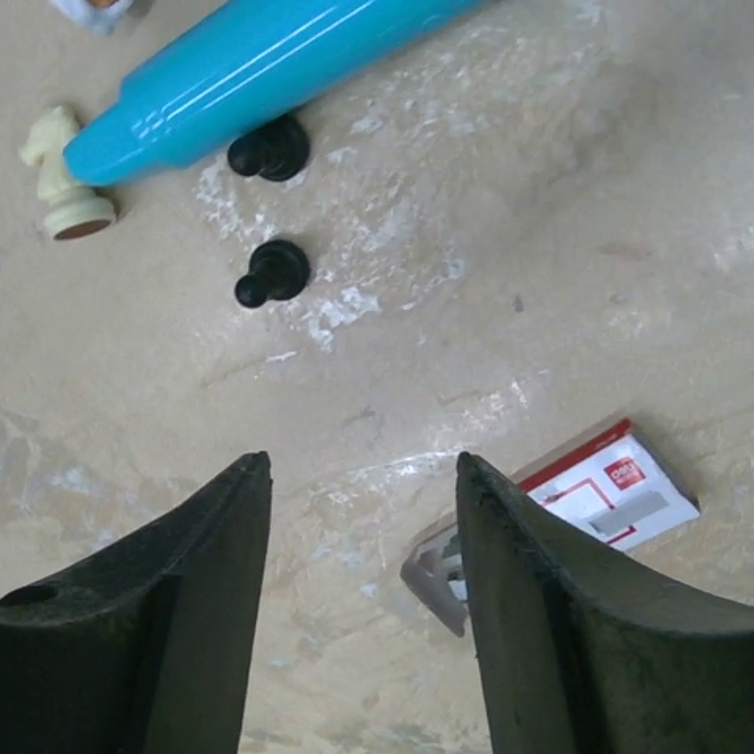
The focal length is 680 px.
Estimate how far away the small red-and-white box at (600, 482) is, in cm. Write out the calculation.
Actual size ≈ 4.1 cm
Edge pixels: (581, 445), (633, 545)
Size in pixels = sqrt((633 - 581)^2 + (545 - 445)^2) = 113 px
Depth = focal length * actual size / size in pixels = 680 * 4.1 / 113 = 24.7 cm
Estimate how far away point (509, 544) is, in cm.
9.5
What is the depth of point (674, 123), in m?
0.19
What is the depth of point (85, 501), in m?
0.32
